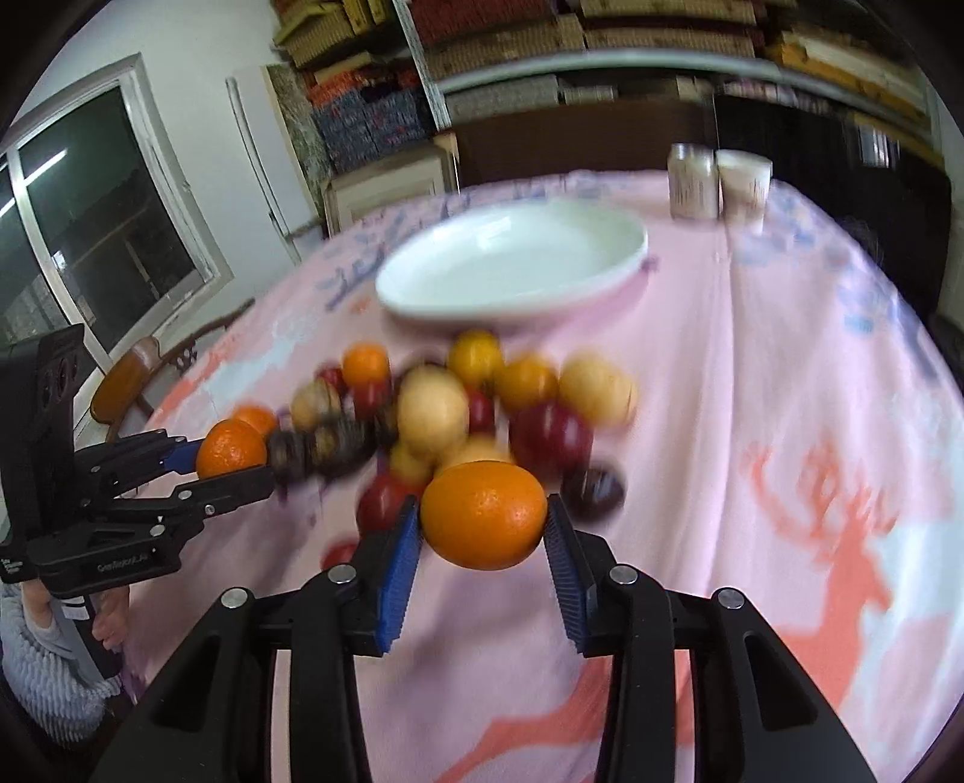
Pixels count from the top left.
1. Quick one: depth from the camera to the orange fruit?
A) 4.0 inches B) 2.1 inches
A
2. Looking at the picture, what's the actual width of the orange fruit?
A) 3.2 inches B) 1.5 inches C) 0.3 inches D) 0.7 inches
B
